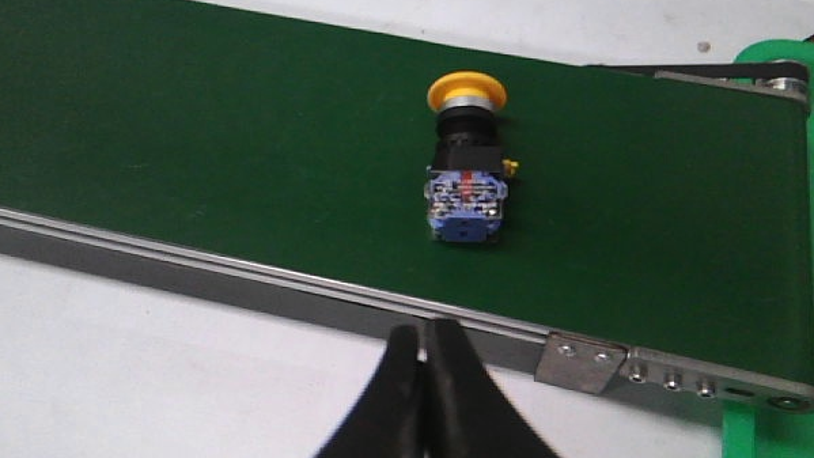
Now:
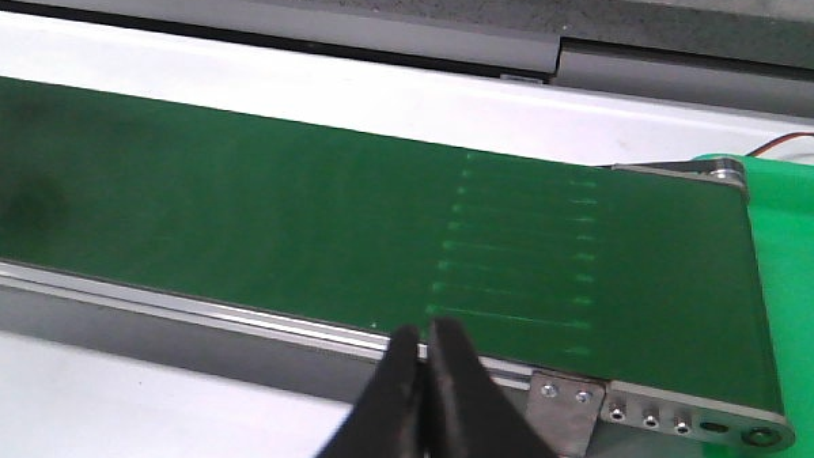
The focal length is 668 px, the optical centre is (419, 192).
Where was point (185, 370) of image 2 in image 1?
[194, 297]
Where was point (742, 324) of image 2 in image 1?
[784, 278]
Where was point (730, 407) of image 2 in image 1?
[760, 377]
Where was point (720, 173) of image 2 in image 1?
[781, 82]
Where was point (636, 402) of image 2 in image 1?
[658, 368]
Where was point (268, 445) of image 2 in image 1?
[282, 377]
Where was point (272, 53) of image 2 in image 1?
out of view
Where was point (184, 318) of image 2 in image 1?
[183, 265]
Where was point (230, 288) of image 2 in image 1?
[228, 236]
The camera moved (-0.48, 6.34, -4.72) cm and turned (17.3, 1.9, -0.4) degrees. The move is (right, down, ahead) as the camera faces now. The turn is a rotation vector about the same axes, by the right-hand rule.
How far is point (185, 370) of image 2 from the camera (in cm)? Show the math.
Match in image 1: (194, 297)
Lens distortion: small
With the camera's turn undone = (194, 297) rotated by (-17.3, -1.9, 0.4) degrees = (143, 522)
Disparity in y = 522 - 370 = 152 px
Pixels from centre = 522 - 192 = 330 px
Depth = (focal length × move down - pixels from centre × move ahead) / disparity = (668 × 6.34 - 330 × (-4.72)) / 152 = (4235.12 - (-1557.6)) / 152 = 5792.72 / 152 = 38.1 cm
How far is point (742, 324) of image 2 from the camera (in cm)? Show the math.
Match in image 1: (784, 278)
Lens distortion: small
With the camera's turn undone = (784, 278) rotated by (-17.3, -1.9, 0.4) degrees = (786, 497)
Disparity in y = 497 - 324 = 173 px
Pixels from centre = 497 - 192 = 305 px
Depth = (focal length × move down - pixels from centre × move ahead) / disparity = (668 × 6.34 - 305 × (-4.72)) / 173 = (4235.12 - (-1439.6)) / 173 = 5674.72 / 173 = 32.8 cm
